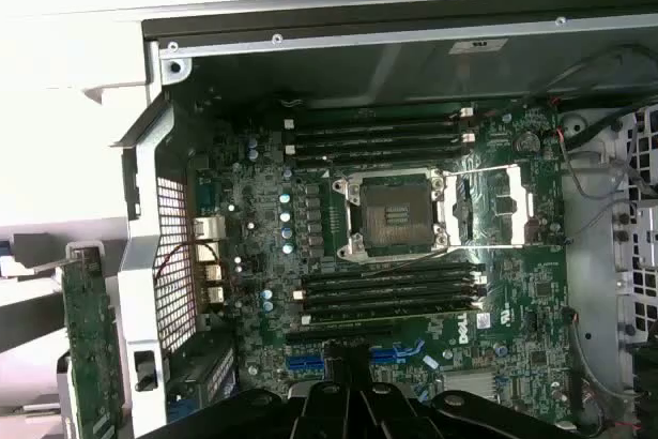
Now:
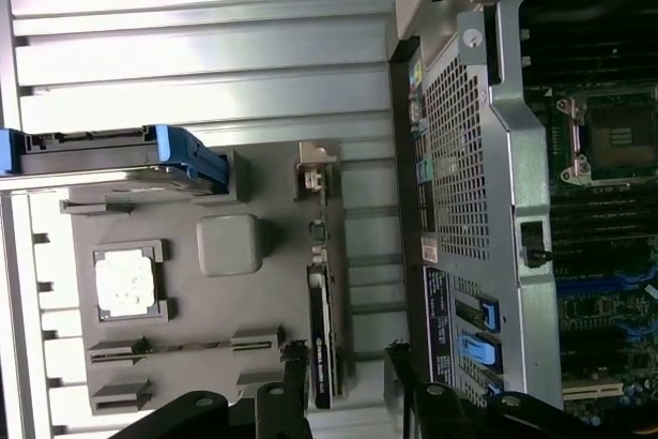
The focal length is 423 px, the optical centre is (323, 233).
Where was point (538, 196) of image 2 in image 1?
[151, 327]
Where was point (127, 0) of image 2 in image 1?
out of view
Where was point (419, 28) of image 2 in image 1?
hidden
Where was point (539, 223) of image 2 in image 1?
[152, 352]
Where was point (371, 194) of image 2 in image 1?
hidden
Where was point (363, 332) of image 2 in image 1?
hidden
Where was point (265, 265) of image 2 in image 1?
hidden
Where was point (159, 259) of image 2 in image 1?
out of view
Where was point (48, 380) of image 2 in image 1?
out of view
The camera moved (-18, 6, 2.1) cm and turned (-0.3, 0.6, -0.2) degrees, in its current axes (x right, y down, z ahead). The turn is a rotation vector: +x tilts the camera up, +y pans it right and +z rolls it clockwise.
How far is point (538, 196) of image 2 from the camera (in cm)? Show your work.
Same point in image 1: (151, 327)
Lens distortion: small
With the camera's turn undone = (151, 327) rotated by (0.3, -0.6, 0.2) degrees = (146, 324)
Shift in x = 146 - 538 = -392 px
Pixels from centre = 146 - 323 = -177 px
Depth = (focal length · move right - pixels from centre · move ahead) / shift = (423 · (-18) - (-177) · 2.1) / (-392) = (-7614 - (-371.7)) / (-392) = -7242.3 / (-392) = 18.5 cm
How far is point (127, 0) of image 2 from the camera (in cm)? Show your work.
Same point in image 1: out of view, so can't triangulate
Depth by eye ≈ 34.2 cm
